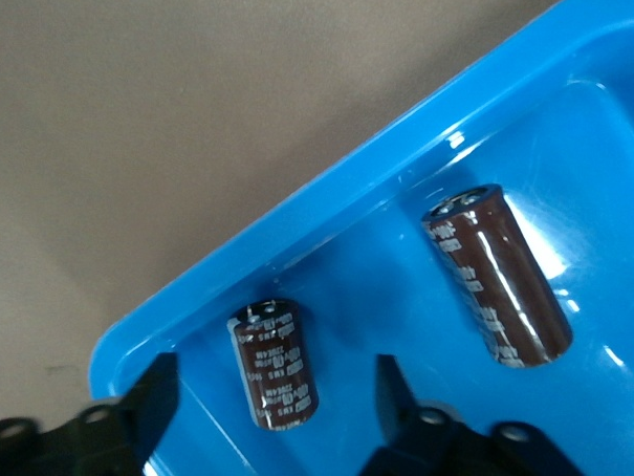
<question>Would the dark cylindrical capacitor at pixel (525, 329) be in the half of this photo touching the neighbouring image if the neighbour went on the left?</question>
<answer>No</answer>
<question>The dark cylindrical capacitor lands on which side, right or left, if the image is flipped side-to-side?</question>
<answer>Left</answer>
